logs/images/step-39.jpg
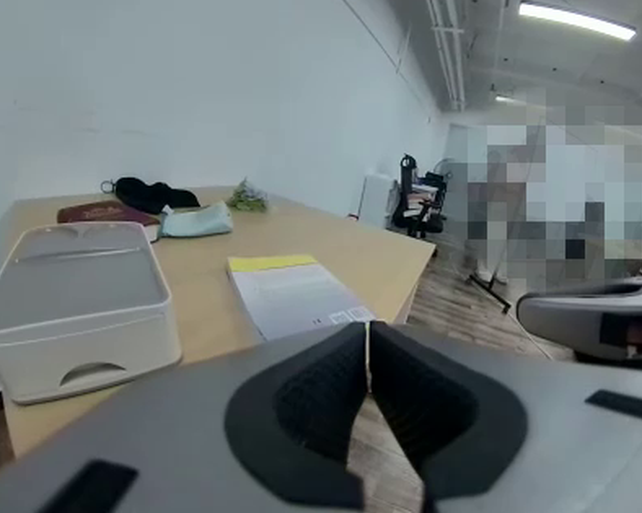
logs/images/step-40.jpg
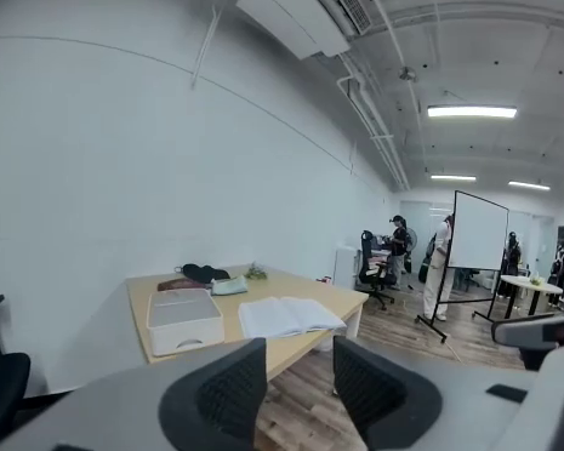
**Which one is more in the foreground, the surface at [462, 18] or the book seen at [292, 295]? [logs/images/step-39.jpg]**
the book seen at [292, 295]

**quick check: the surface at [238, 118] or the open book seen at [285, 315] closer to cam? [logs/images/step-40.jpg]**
the open book seen at [285, 315]

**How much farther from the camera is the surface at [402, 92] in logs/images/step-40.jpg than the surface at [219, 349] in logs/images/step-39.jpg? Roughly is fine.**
2288 mm

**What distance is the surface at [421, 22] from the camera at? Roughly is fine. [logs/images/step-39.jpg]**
2173 mm

